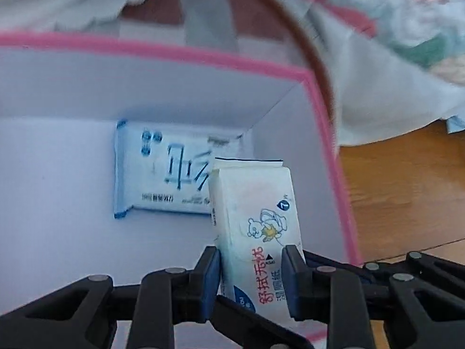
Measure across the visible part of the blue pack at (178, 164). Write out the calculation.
Actual size: about 7.7 cm
Edge pixels: (178, 213), (179, 125)
Size in pixels = sqrt((179 - 178)^2 + (213 - 125)^2) = 88 px
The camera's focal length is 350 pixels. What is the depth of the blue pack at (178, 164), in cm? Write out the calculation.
Distance from the camera = focal length * actual size / size in pixels = 350 * 7.7 / 88 = 30.6 cm
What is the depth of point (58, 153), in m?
0.27
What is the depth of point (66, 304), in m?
0.08
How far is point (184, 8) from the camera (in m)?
0.34
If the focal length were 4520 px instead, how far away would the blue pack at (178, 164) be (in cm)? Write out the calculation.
Distance from the camera = focal length * actual size / size in pixels = 4520 * 7.7 / 88 = 395.5 cm
